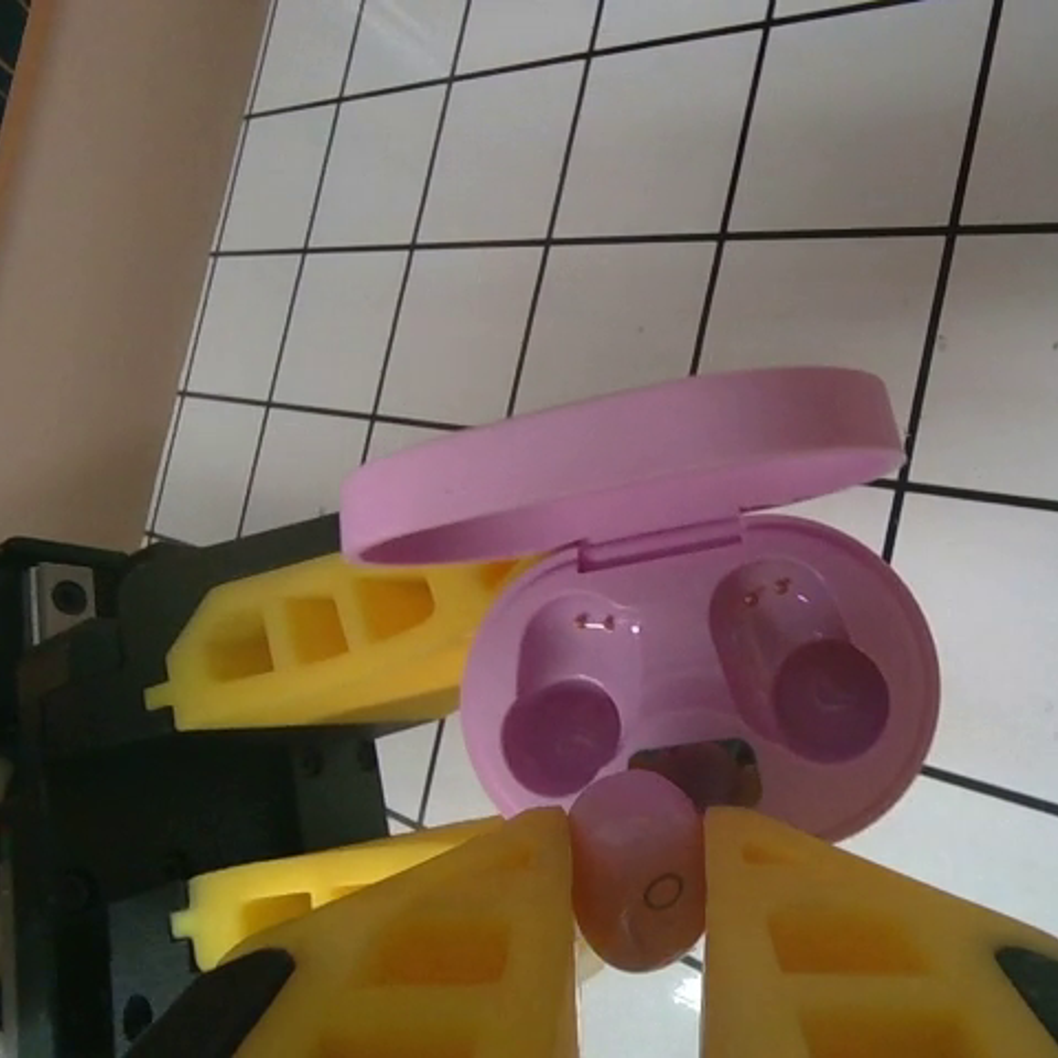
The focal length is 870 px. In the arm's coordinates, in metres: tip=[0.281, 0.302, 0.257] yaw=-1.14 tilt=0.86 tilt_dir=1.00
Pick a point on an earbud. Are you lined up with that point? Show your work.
Earbud: pixel (633, 856)
Going straight down, the gripper lands at: (640, 859)
Error right in the picture ≈ 0.005 m
Error up in the picture ≈ 0.002 m
Picture right, in the arm's axes = (cos(yaw), sin(yaw)) = (cos(-1.14), sin(-1.14)) = (0.418, -0.909)
Picture up, in the arm's axes = (-sin(yaw), cos(yaw)) = (0.909, 0.418)
Move = error right × picture right + error up × picture up = 0.005 × (0.418, -0.909) + 0.002 × (0.909, 0.418) = (0.004, -0.004) m
Goal = tip + move = (0.281, 0.302) + (0.004, -0.004) = (0.285, 0.298) m
Length of the move = √(0.004² + (-0.004)²) = 0.006 m
Lined up (within 0.02 m)? 0.006 < 0.02, so yes
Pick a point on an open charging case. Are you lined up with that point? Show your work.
Open charging case: pixel (904, 651)
Going straight down, the gripper lands at: (640, 859)
Error right in the picture ≈ 0.026 m
Error up in the picture ≈ 0.022 m
Picture right, in the arm's axes = (cos(yaw), sin(yaw)) = (cos(-1.14), sin(-1.14)) = (0.418, -0.909)
Picture up, in the arm's axes = (-sin(yaw), cos(yaw)) = (0.909, 0.418)
Move = error right × picture right + error up × picture up = 0.026 × (0.418, -0.909) + 0.022 × (0.909, 0.418) = (0.031, -0.014) m
Goal = tip + move = (0.281, 0.302) + (0.031, -0.014) = (0.312, 0.288) m
Length of the move = √(0.031² + (-0.014)²) = 0.034 m
Lined up (within 0.02 m)? 0.034 ≥ 0.02, so no
